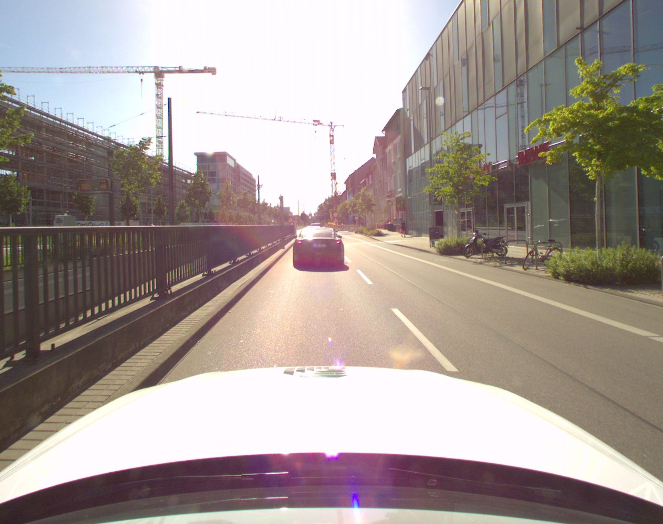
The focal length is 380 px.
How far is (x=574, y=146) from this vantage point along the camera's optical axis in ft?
33.7

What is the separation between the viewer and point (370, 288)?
9.17m

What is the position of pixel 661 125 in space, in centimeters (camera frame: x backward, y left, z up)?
(-1085, -918, 380)

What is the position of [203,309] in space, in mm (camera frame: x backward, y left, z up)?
(-6198, 2113, -751)

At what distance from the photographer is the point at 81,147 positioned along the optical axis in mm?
69166

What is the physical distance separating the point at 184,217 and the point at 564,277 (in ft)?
219

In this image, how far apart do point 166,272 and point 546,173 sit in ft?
62.1

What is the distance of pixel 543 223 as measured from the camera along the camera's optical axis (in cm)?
1961

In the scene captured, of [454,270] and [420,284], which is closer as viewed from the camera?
[420,284]

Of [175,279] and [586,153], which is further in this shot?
[586,153]

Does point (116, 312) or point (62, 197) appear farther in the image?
point (62, 197)

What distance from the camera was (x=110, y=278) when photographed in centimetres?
395

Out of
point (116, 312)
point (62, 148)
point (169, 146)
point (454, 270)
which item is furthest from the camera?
point (62, 148)

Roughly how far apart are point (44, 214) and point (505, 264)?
68.9 meters

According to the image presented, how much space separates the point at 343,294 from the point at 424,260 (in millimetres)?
8827

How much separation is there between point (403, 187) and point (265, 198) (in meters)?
30.5

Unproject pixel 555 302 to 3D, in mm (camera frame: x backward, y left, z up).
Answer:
(-7797, -4337, -741)

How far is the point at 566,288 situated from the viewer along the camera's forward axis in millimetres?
9461

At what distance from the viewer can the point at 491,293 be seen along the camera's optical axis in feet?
28.8

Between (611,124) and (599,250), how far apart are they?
12.1 ft

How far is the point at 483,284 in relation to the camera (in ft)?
32.5

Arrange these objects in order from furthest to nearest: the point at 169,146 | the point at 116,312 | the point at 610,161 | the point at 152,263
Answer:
1. the point at 169,146
2. the point at 610,161
3. the point at 152,263
4. the point at 116,312

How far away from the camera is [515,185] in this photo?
21.4 meters
